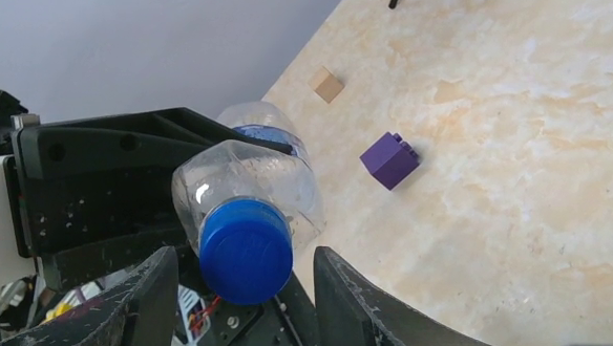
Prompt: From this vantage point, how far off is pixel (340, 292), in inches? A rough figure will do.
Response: 4 inches

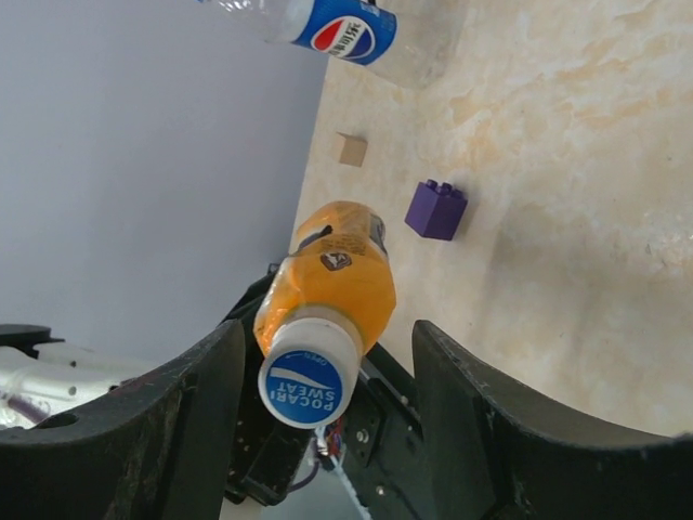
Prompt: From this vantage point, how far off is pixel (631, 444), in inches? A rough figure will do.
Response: 2 inches

